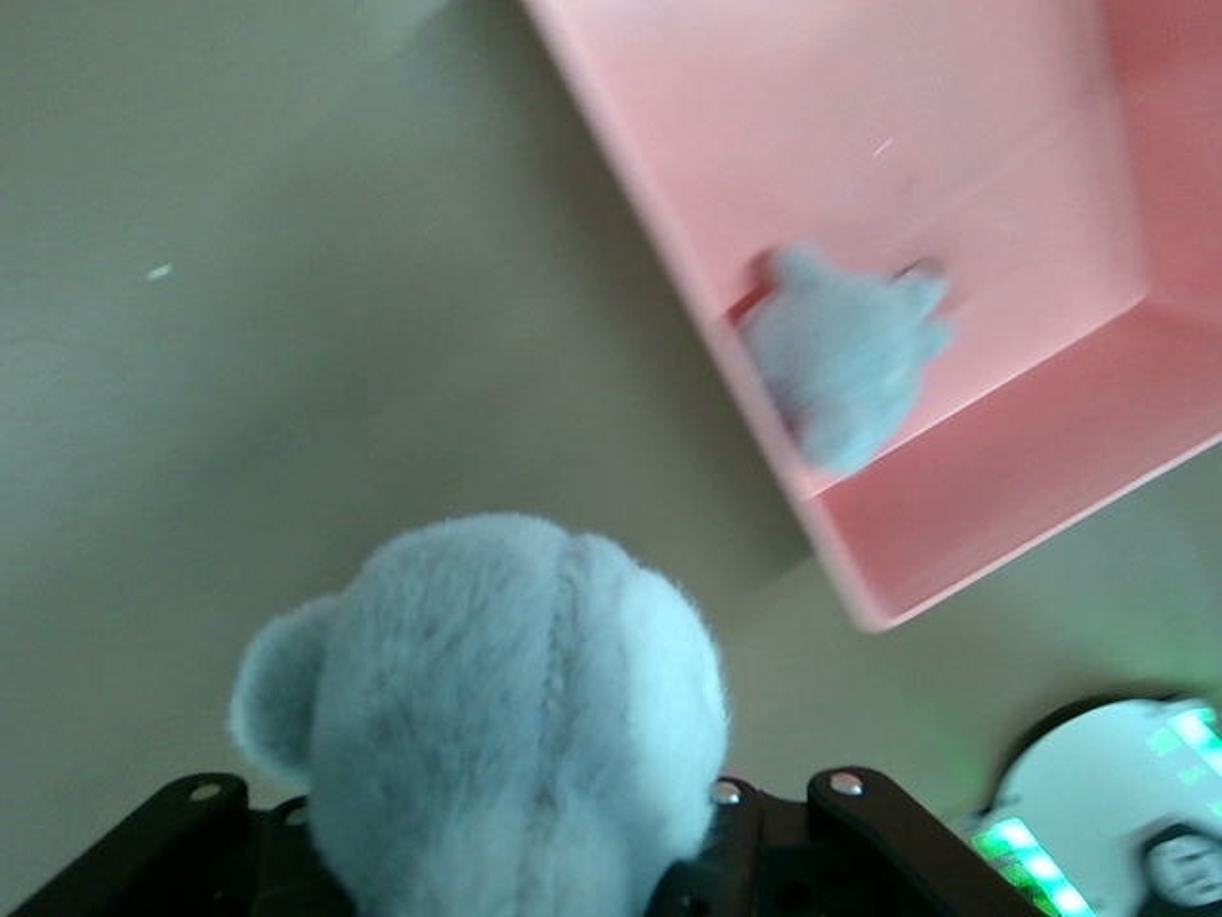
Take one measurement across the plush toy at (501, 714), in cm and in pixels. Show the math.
True span: about 8.6 cm
Edge pixels: (230, 714), (728, 714)
Apparent span = 728 - 230 = 498 px
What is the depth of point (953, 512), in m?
0.363
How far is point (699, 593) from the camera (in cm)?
43.2
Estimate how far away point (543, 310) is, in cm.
34.1
